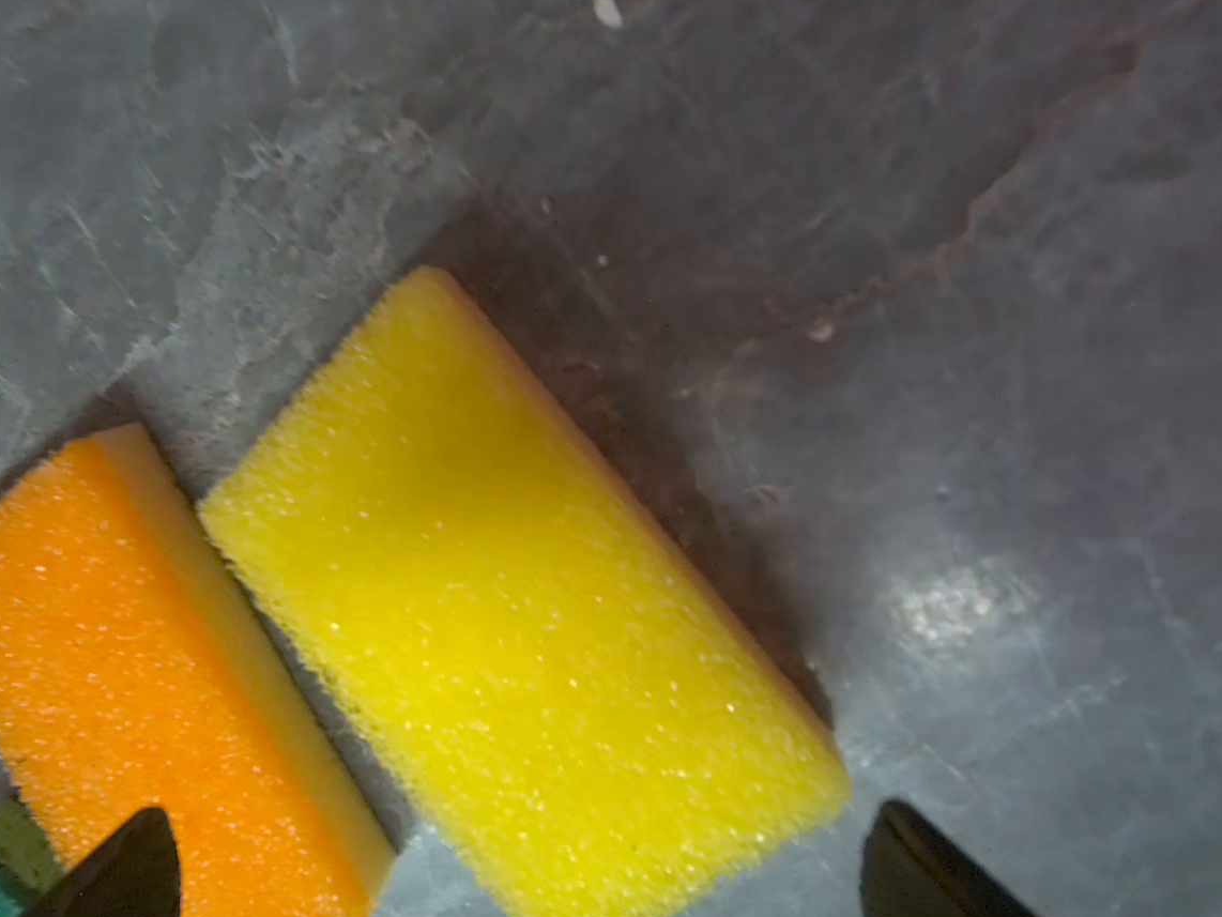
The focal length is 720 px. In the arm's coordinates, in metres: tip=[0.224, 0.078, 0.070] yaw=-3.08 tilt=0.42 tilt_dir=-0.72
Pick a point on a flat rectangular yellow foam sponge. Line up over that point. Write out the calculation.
Flat rectangular yellow foam sponge: at (519, 597)
Where the gripper would land: (570, 693)
Offset right in the picture ≈ -0.010 m
Offset up in the picture ≈ 0.017 m
Picture right, in the arm's axes = (cos(yaw), sin(yaw)) = (cos(-3.08), sin(-3.08)) = (-0.998, -0.062)
Picture up, in the arm's axes = (-sin(yaw), cos(yaw)) = (0.062, -0.998)
Move = offset right * picture right + offset up * picture up = -0.010 * (-0.998, -0.062) + 0.017 * (0.062, -0.998) = (0.011, -0.016) m
Target = tip + move = (0.224, 0.078) + (0.011, -0.016) = (0.235, 0.062) m
Distance to move = sqrt(0.011^2 + (-0.016)^2) = 0.019 m
Lined up before moving (within 0.02 m)? 0.019 < 0.02, so yes
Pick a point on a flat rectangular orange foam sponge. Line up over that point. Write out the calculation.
Flat rectangular orange foam sponge: at (152, 665)
Where the gripper would land: (570, 693)
Offset right in the picture ≈ -0.092 m
Offset up in the picture ≈ -0.005 m, ignoring height (the point only appears above the landing spot because of the viewpoint)
Picture right, in the arm's axes = (cos(yaw), sin(yaw)) = (cos(-3.08), sin(-3.08)) = (-0.998, -0.062)
Picture up, in the arm's axes = (-sin(yaw), cos(yaw)) = (0.062, -0.998)
Move = offset right * picture right + offset up * picture up = -0.092 * (-0.998, -0.062) + (-0.005) * (0.062, -0.998) = (0.092, 0.011) m
Target = tip + move = (0.224, 0.078) + (0.092, 0.011) = (0.316, 0.089) m
Distance to move = sqrt(0.092^2 + 0.011^2) = 0.093 m
Lined up before moving (within 0.02 m)? 0.093 >= 0.02, so no
